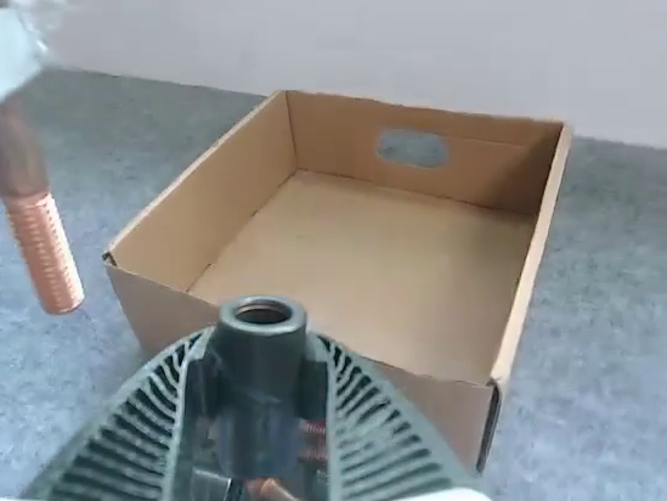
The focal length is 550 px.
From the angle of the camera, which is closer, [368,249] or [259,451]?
[259,451]

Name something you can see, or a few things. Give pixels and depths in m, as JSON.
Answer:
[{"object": "dark sleeve", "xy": [261, 355], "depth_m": 0.104}, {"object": "box", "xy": [352, 258], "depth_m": 0.339}]

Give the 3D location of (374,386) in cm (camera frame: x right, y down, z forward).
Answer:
(0.8, 2.5, 10.2)

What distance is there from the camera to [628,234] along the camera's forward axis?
32.7 centimetres

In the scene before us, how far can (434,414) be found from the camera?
206 mm

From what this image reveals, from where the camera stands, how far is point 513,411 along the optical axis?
0.26 m

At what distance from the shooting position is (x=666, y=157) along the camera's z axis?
382 mm

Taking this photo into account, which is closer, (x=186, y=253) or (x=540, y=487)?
(x=540, y=487)

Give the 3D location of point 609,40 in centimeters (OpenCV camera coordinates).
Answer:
(18.2, -13.8, 36.4)

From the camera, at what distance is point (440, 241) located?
0.34 m

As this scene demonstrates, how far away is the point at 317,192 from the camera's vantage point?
391mm

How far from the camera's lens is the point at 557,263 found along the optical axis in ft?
1.04

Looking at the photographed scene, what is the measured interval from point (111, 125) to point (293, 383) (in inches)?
18.41

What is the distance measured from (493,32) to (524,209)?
134 mm

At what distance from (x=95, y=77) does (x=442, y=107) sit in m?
0.39

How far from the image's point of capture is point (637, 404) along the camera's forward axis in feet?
0.82

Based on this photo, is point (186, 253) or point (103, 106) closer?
point (186, 253)

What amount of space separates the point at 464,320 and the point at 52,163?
0.37 meters
